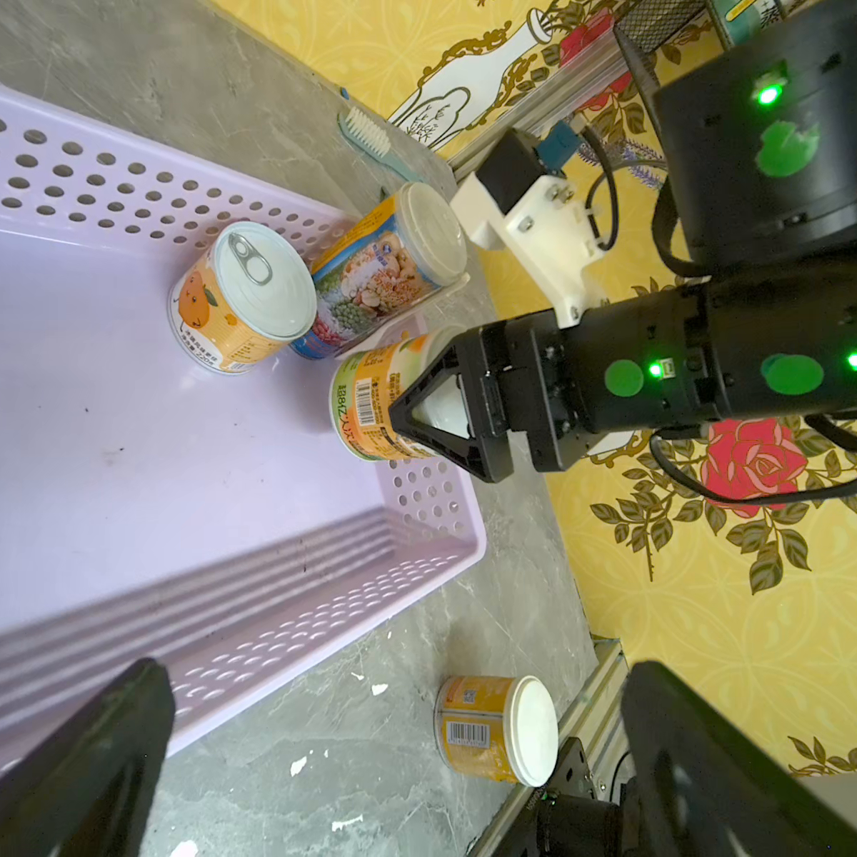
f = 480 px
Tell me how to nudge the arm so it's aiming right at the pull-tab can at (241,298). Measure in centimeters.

left: 8.8, up: 1.8

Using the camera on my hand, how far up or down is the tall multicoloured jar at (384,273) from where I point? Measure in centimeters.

up: 2.4

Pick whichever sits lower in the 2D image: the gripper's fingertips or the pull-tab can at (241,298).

the gripper's fingertips

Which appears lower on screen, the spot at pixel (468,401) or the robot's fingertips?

the robot's fingertips

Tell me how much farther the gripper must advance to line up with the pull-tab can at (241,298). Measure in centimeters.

22.3

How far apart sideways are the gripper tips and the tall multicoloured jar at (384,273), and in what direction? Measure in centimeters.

left: 0.3

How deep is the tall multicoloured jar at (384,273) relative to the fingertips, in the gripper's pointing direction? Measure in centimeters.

26.2

